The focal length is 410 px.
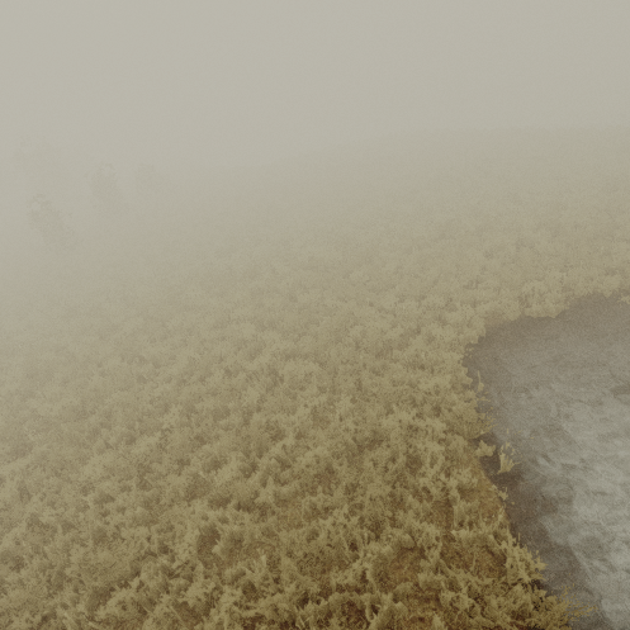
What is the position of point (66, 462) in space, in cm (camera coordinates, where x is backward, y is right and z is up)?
(-808, -479, -282)

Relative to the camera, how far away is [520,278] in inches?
414

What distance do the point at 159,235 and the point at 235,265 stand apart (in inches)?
328

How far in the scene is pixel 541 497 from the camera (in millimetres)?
6144

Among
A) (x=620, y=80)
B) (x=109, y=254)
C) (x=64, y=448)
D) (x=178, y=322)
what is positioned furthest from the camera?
(x=620, y=80)

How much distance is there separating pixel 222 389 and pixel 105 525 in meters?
3.08

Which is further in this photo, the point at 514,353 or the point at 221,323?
the point at 221,323

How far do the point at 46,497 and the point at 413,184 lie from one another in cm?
2107

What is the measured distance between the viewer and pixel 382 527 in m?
6.07

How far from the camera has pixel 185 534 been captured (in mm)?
6454

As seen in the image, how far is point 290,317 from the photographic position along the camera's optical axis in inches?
431

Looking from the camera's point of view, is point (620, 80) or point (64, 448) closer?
point (64, 448)

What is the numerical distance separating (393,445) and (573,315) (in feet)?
19.6

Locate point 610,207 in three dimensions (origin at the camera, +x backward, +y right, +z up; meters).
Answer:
(-14.52, 10.84, 3.98)

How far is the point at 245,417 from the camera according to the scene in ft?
28.6

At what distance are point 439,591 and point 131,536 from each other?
186 inches

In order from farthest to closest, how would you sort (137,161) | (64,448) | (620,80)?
(137,161), (620,80), (64,448)

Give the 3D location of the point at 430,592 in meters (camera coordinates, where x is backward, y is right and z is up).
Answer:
(-5.26, 1.45, -3.47)

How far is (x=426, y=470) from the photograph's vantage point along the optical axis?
6.17 meters

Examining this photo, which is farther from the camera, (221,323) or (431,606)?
(221,323)

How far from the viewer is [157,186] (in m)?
33.2
